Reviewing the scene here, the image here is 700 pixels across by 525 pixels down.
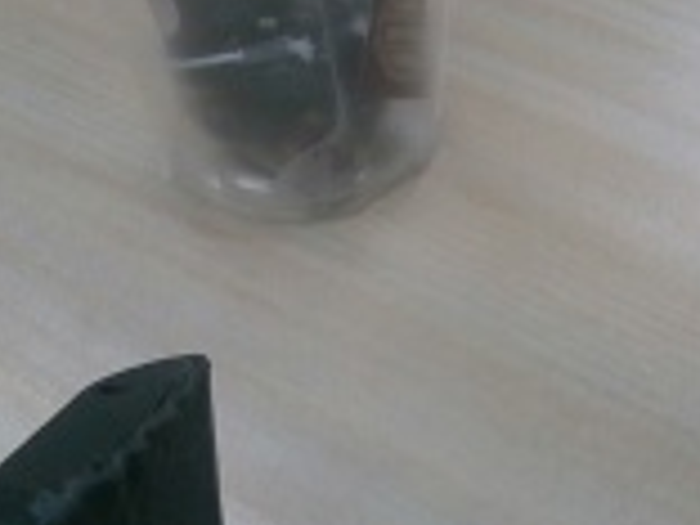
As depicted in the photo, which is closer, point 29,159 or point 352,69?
point 352,69

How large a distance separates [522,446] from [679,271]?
43 mm

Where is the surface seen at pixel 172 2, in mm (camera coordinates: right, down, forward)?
(-24, -36, 143)

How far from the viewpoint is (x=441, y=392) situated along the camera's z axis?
0.14 meters

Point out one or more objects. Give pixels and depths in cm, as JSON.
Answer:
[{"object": "cup", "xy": [298, 6], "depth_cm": 14.2}]

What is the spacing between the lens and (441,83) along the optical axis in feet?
0.62

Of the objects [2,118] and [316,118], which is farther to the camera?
[2,118]

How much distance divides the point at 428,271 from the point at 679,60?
0.247ft

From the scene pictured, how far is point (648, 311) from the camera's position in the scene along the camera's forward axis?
0.481 ft

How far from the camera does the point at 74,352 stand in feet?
0.49

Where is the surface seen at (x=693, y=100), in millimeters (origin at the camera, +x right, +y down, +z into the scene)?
(65, -31, 181)

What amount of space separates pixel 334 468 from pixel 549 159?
0.07m

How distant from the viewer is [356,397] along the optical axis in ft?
0.46

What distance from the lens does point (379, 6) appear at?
0.15m

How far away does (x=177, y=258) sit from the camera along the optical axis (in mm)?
160

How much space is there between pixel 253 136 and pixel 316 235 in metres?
0.02

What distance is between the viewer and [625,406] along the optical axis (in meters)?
0.14

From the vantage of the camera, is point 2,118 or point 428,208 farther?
point 2,118
